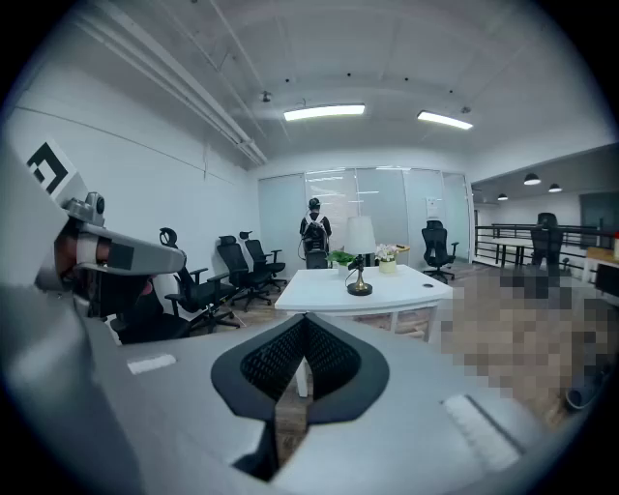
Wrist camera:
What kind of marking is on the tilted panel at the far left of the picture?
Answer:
A blocky black-and-white marker
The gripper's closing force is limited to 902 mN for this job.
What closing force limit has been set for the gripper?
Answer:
902 mN
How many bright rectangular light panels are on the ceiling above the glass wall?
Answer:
Two
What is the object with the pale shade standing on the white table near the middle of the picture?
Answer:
It is a table lamp.
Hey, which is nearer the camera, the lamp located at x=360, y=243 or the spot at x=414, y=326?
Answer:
the lamp located at x=360, y=243
